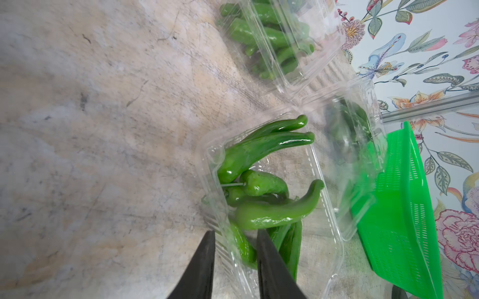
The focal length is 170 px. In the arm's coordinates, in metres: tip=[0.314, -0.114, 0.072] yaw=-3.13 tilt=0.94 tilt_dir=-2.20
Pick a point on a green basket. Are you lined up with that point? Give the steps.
Green basket: pixel (396, 227)
Going straight down, the gripper lands at: (191, 224)
Error right in the image ≈ 0.337 m
Error up in the image ≈ -0.036 m
Image right, in the arm's axes = (cos(yaw), sin(yaw)) = (cos(-3.13), sin(-3.13)) = (-1.000, -0.012)
Image up, in the arm's axes = (-sin(yaw), cos(yaw)) = (0.012, -1.000)
Move = error right × image right + error up × image up = 0.337 × (-1.000, -0.012) + (-0.036) × (0.012, -1.000) = (-0.337, 0.032) m
Goal = tip + move = (0.314, -0.114) + (-0.337, 0.032) = (-0.023, -0.082) m
Length of the move = √((-0.337)² + 0.032²) = 0.339 m
Lined up (within 0.02 m)? 0.339 ≥ 0.02, so no
